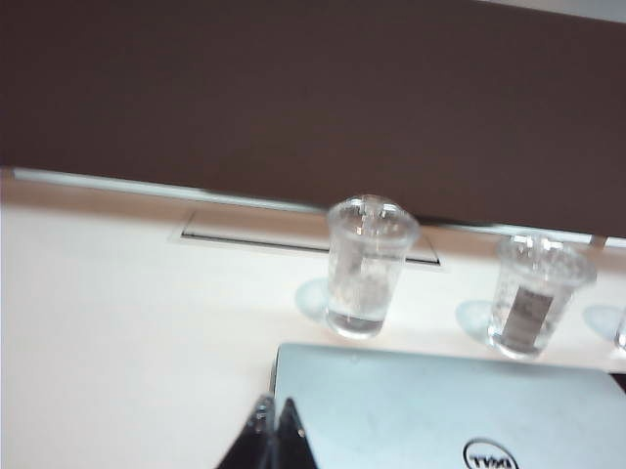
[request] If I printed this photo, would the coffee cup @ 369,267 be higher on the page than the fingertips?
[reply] Yes.
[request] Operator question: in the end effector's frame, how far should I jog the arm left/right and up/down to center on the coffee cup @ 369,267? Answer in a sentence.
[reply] It's 0.052 metres to the right and 0.154 metres down.
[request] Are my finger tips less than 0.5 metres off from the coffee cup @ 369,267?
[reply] Yes.
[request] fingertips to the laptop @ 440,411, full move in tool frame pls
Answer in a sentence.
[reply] The TCP reaches the laptop @ 440,411 after a tool-frame translation of 0.105 metres to the right, 0.225 metres down and 0.186 metres forward.
